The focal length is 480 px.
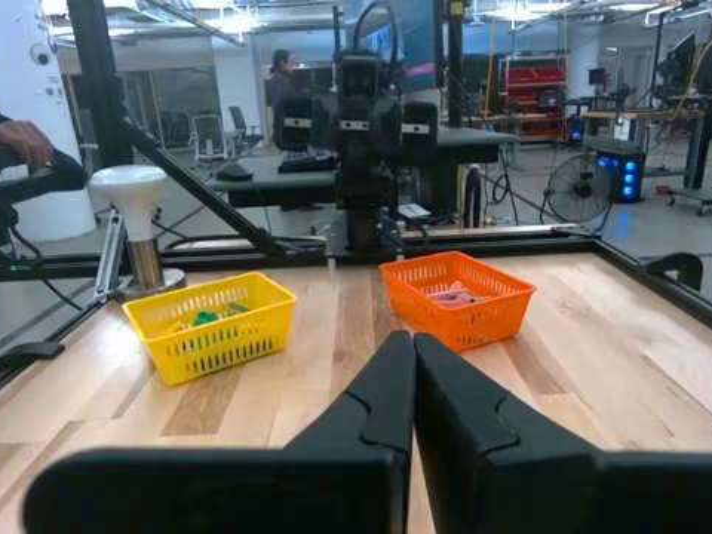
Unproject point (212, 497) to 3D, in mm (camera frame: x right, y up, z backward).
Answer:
(-11, -17, -36)

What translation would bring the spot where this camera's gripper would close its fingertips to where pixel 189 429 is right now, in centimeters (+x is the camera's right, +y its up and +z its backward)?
(-14.8, -11.3, -28.4)

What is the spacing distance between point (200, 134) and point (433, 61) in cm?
392.4

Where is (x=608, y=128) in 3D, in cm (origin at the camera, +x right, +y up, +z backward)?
(258.4, 141.3, -483.6)

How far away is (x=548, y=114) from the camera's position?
15.707 feet

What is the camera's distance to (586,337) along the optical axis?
499 mm

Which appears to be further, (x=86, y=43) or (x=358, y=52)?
(x=86, y=43)

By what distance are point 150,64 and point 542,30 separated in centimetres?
368.1

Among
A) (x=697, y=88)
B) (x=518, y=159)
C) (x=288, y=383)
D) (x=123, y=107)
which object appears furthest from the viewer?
(x=518, y=159)

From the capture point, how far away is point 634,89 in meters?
4.56

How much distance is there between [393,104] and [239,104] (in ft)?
14.28

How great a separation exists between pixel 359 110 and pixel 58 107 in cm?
382.6

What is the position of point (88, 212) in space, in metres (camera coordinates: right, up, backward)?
(-2.082, 0.421, -3.785)

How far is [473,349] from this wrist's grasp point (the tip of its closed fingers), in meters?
0.40

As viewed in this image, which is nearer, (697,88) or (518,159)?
(697,88)

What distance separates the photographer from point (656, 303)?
0.57 m

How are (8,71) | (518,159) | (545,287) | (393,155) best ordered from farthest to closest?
(518,159), (8,71), (545,287), (393,155)

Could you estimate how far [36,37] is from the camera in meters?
3.39

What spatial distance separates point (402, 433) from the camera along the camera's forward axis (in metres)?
0.06

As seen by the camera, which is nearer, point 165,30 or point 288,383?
point 288,383

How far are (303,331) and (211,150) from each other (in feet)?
14.30

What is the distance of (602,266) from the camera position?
698 mm

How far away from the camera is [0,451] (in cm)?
38.0

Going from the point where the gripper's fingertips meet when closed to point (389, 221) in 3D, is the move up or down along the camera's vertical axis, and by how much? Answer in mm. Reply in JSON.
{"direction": "up", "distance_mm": 96}

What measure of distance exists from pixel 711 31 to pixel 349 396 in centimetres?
522.6

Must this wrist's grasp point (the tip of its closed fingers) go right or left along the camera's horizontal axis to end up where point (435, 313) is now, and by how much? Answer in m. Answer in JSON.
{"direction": "right", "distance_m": 0.067}

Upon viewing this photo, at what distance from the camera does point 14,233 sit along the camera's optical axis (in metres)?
0.81
